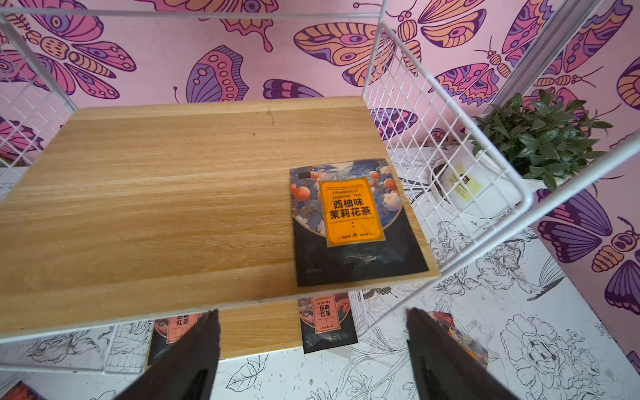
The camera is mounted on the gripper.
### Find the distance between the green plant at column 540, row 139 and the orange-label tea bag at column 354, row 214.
352 millimeters

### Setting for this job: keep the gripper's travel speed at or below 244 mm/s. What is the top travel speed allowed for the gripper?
The gripper may travel at up to 244 mm/s.

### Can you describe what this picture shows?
A gripper's dark fingers are in front of a white wire rack with a wooden shelf holding a dark packet, with more packets below, a potted plant to the right and butterfly-patterned pink wallpaper behind.

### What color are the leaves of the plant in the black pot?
The leaves are green, but the pot is white rather than black.

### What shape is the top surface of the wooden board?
Rectangular

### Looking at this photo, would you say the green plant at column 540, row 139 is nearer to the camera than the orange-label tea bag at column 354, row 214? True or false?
False

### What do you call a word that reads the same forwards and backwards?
A palindrome

